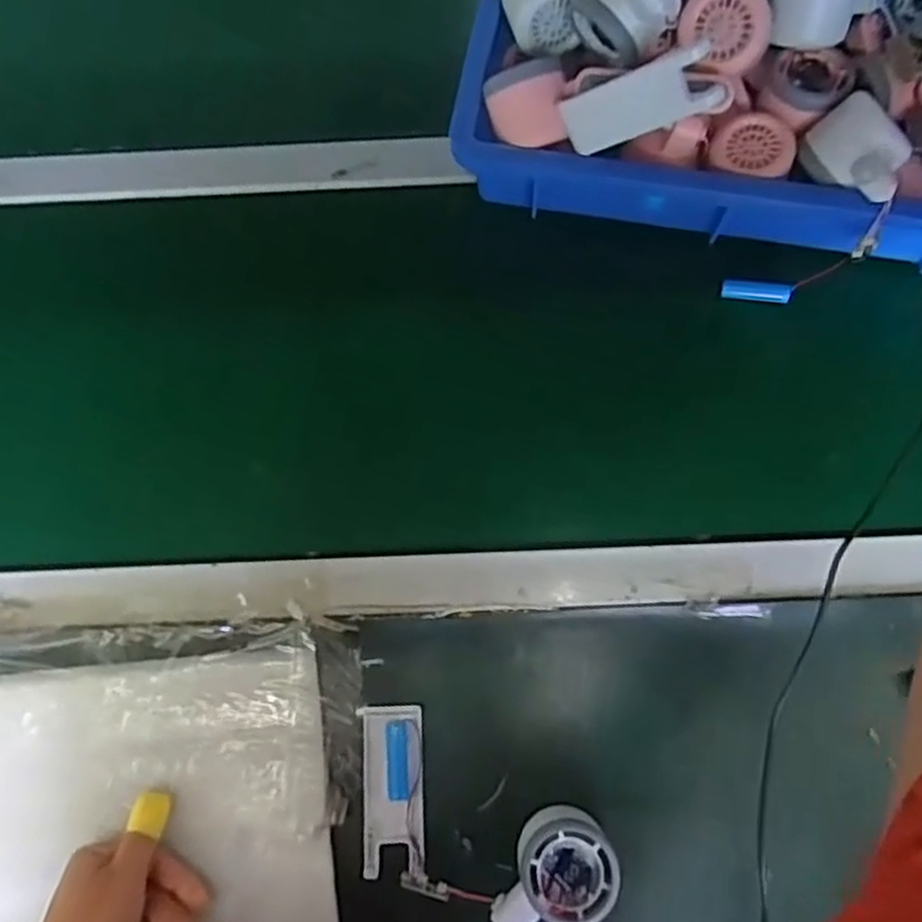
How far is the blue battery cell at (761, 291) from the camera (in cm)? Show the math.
Endpoints: (720, 288), (792, 295)
Physical size ≈ 5.5 cm
Size in the image = √((792 − 720)² + (295 − 288)²) = 72 px
Focal length ≈ 740 px
Distance from the camera = focal length × physical size / size in the image = 740 × 5.5 / 72 = 56.5 cm
